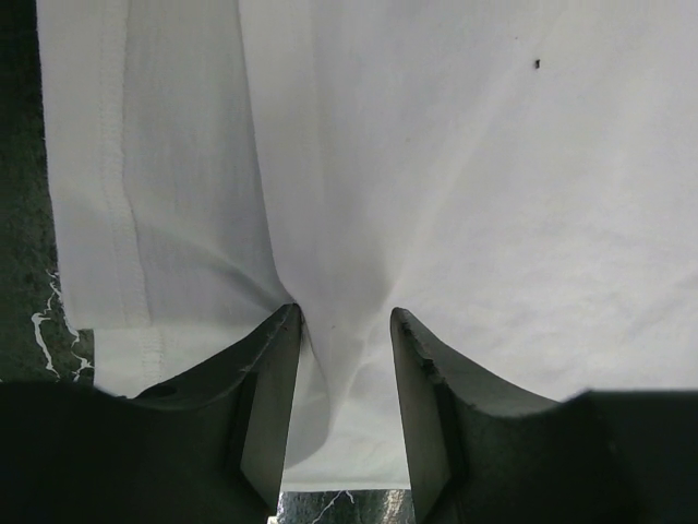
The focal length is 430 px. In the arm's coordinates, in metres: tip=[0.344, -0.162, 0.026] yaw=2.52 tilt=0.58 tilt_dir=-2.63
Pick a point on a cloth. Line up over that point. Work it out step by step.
Cloth: at (360, 158)
Going straight down, the gripper lands at: (336, 305)
Error right in the image ≈ 0.009 m
Error up in the image ≈ 0.054 m
Image right, in the arm's axes = (cos(yaw), sin(yaw)) = (cos(2.52), sin(2.52)) = (-0.813, 0.582)
Image up, in the arm's axes = (-sin(yaw), cos(yaw)) = (-0.582, -0.813)
Move = error right × image right + error up × image up = 0.009 × (-0.813, 0.582) + 0.054 × (-0.582, -0.813) = (-0.039, -0.039) m
New position = tip + move = (0.344, -0.162) + (-0.039, -0.039) = (0.305, -0.201) m
Length of the move = √((-0.039)² + (-0.039)²) = 0.055 m
Lined up already (within 0.02 m)? 0.055 ≥ 0.02, so no
